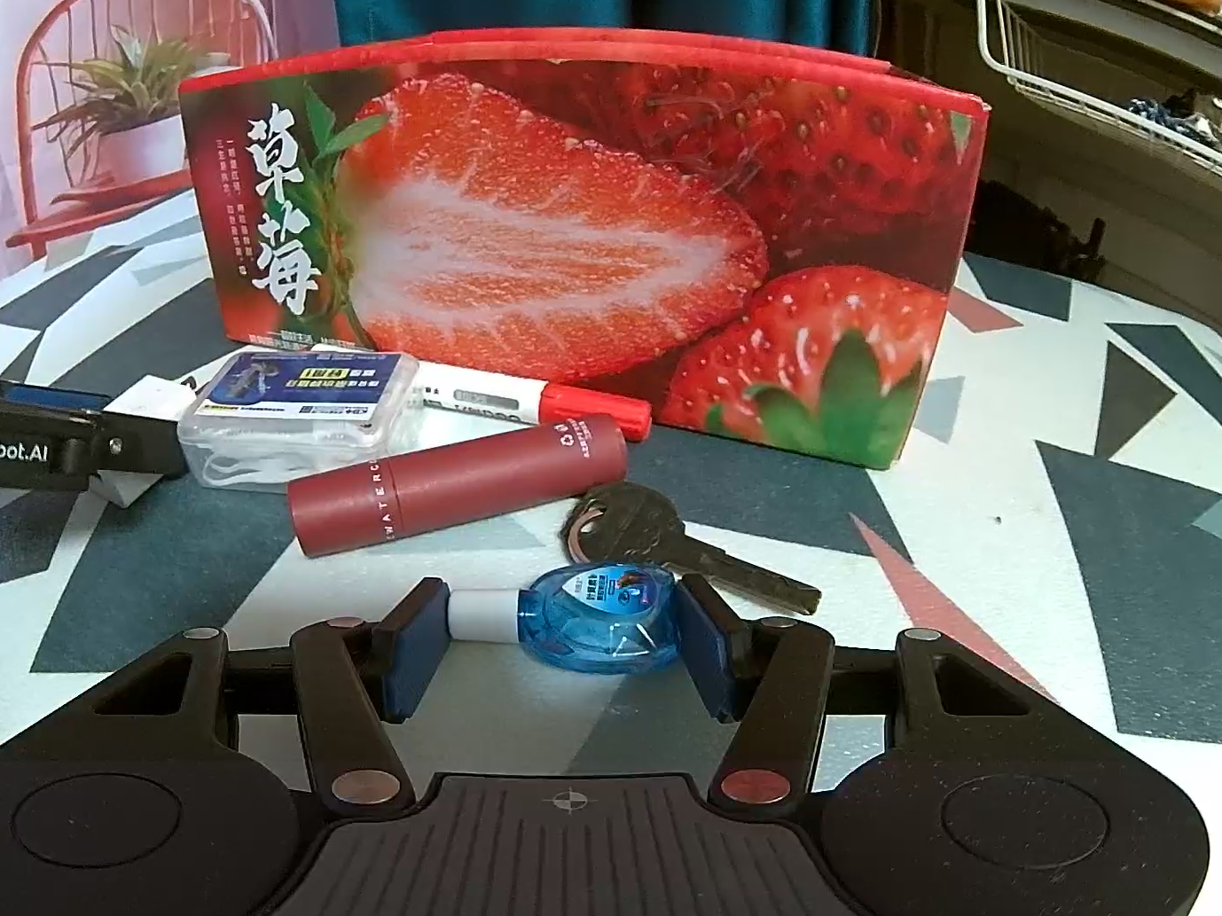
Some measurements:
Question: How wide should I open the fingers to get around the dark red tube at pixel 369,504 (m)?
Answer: 0.022

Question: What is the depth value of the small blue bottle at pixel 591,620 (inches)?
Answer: 5.4

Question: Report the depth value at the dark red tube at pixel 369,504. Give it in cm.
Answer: 17.6

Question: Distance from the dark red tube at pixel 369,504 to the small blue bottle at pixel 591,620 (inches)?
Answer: 2.9

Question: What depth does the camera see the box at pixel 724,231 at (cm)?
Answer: 18.5

